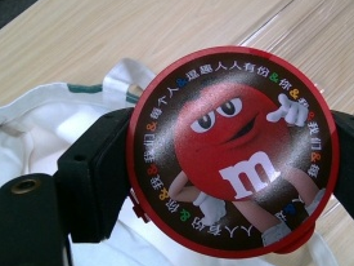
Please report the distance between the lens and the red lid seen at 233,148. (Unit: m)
0.079 m
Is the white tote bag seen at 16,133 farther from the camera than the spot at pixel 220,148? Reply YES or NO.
YES
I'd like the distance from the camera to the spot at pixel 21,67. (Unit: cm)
37.7 cm
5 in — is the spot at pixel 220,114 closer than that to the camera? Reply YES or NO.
YES
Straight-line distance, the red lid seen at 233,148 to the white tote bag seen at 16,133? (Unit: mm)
293 mm
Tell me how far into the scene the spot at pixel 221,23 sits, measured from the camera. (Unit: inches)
13.7 in
